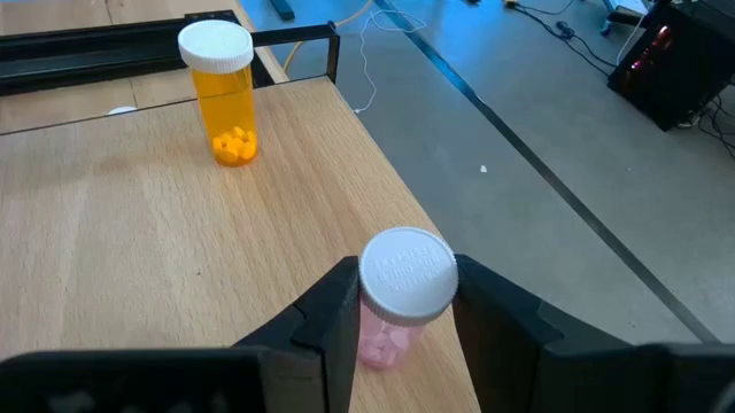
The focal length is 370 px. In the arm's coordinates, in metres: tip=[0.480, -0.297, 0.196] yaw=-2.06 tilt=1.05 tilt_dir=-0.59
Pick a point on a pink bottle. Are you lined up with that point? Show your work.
Pink bottle: pixel (407, 258)
Where the gripper would land, going straight down: (410, 269)
Error right in the image: about -0.004 m
Error up in the image: about -0.003 m
Image right, in the arm's axes = (cos(yaw), sin(yaw)) = (cos(-2.06), sin(-2.06)) = (-0.470, -0.883)
Image up, in the arm's axes = (-sin(yaw), cos(yaw)) = (0.883, -0.470)
Move = error right * image right + error up * image up = -0.004 * (-0.470, -0.883) + (-0.003) * (0.883, -0.470) = (-0.001, 0.005) m
Goal = tip + move = (0.480, -0.297) + (-0.001, 0.005) = (0.479, -0.292) m
Length of the move = sqrt((-0.001)^2 + 0.005^2) = 0.005 m
Lined up (within 0.02 m)? 0.005 < 0.02, so yes
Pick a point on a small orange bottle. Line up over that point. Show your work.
Small orange bottle: pixel (215, 41)
Where the gripper would land, going straight down: (410, 269)
Error right in the image: about -0.074 m
Error up in the image: about 0.080 m
Image right, in the arm's axes = (cos(yaw), sin(yaw)) = (cos(-2.06), sin(-2.06)) = (-0.470, -0.883)
Image up, in the arm's axes = (-sin(yaw), cos(yaw)) = (0.883, -0.470)
Move = error right * image right + error up * image up = -0.074 * (-0.470, -0.883) + 0.080 * (0.883, -0.470) = (0.105, 0.028) m
Goal = tip + move = (0.480, -0.297) + (0.105, 0.028) = (0.585, -0.269) m
Length of the move = sqrt(0.105^2 + 0.028^2) = 0.109 m
Lined up before the move (within 0.02 m)? 0.109 >= 0.02, so no
